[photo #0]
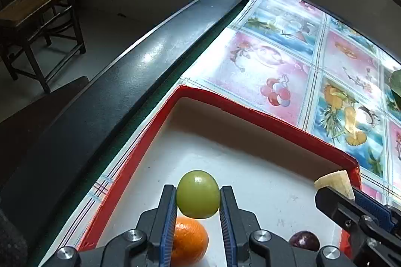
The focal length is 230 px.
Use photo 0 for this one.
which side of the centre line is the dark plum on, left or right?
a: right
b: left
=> a
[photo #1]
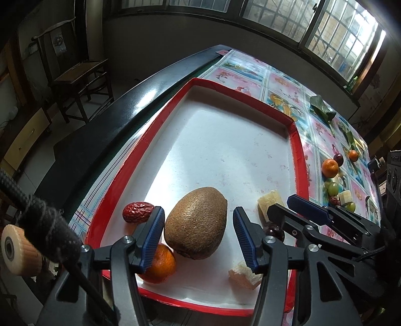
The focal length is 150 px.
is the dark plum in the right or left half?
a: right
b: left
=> a
